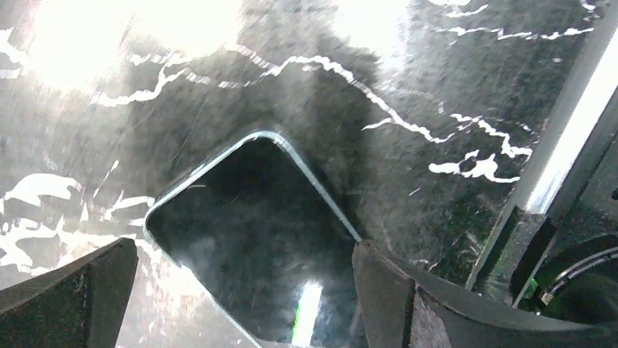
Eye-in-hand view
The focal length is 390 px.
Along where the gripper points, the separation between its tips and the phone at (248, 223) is 1.3 centimetres.
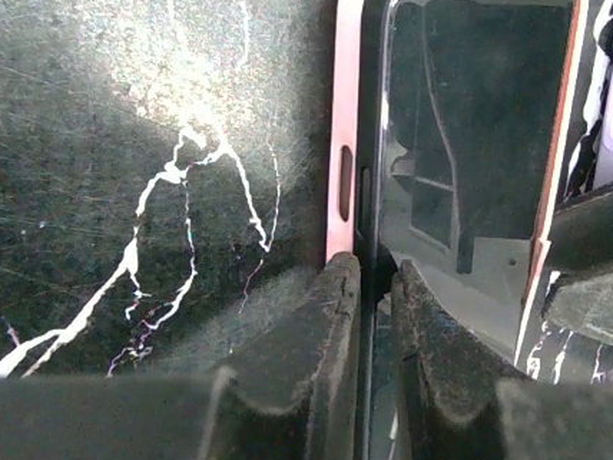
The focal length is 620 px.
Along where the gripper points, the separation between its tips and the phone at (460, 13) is 3.8 centimetres.
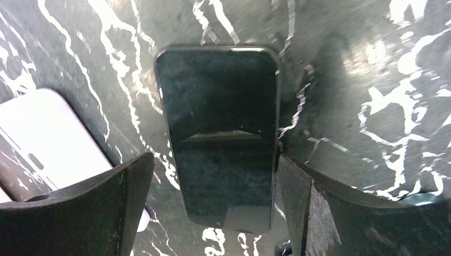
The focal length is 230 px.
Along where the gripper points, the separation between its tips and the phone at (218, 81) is 2.0 centimetres.
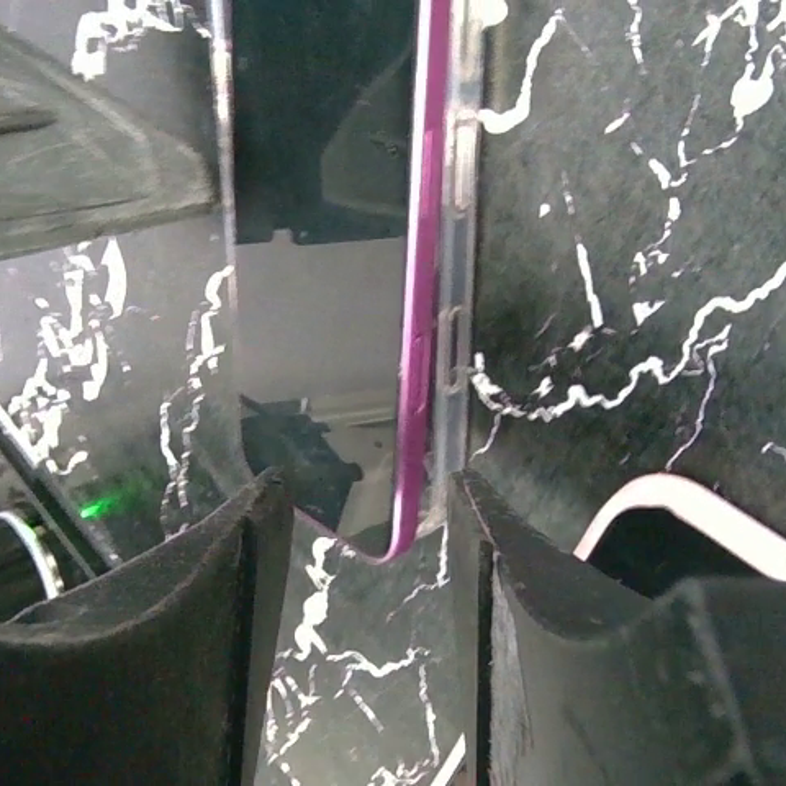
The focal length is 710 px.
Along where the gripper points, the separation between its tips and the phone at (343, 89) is 6.5 centimetres.
